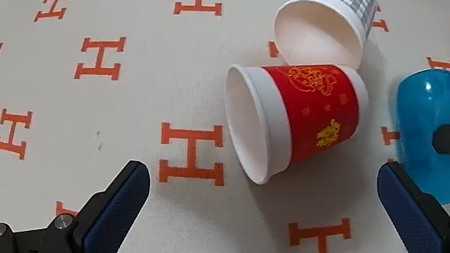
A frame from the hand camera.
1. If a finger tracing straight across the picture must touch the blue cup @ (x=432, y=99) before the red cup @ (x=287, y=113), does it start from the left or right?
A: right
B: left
A: right
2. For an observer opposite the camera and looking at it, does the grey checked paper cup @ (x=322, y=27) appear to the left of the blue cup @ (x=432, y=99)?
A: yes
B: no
B: no
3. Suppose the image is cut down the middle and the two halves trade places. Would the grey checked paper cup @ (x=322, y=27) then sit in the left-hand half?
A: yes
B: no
A: yes
